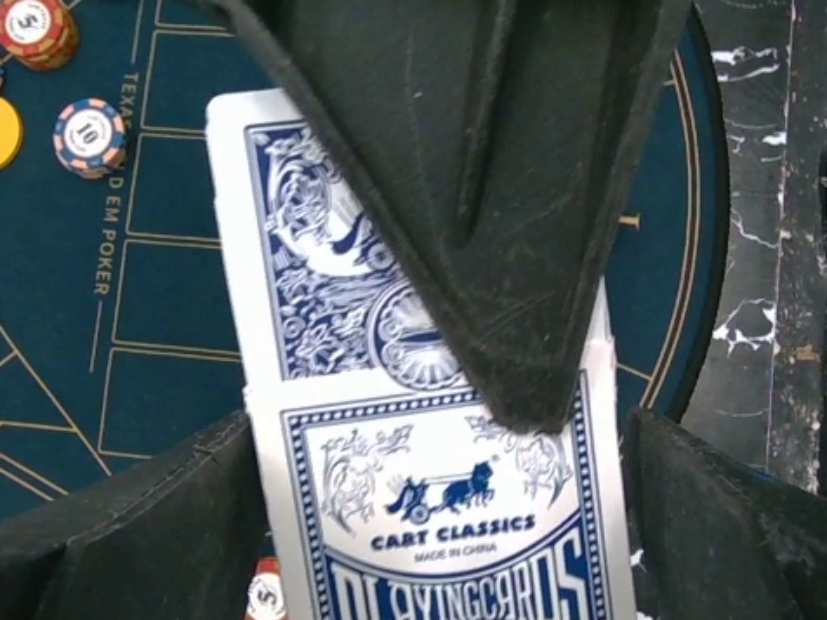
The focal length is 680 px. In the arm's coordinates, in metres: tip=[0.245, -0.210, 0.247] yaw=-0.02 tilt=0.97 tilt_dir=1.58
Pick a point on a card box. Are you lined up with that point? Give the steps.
Card box: at (457, 613)
Where the gripper would land, going straight down: (451, 422)
Error right in the picture ≈ 0.003 m
Error up in the picture ≈ -0.034 m
Picture right, in the arm's axes = (cos(yaw), sin(yaw)) = (cos(-0.02), sin(-0.02)) = (1.000, -0.020)
Picture up, in the arm's axes = (-sin(yaw), cos(yaw)) = (0.020, 1.000)
Move = error right × picture right + error up × picture up = 0.003 × (1.000, -0.020) + (-0.034) × (0.020, 1.000) = (0.002, -0.034) m
Target = tip + move = (0.245, -0.210) + (0.002, -0.034) = (0.247, -0.244) m
Length of the move = √(0.002² + (-0.034)²) = 0.034 m
Lined up (within 0.02 m)? 0.034 ≥ 0.02, so no
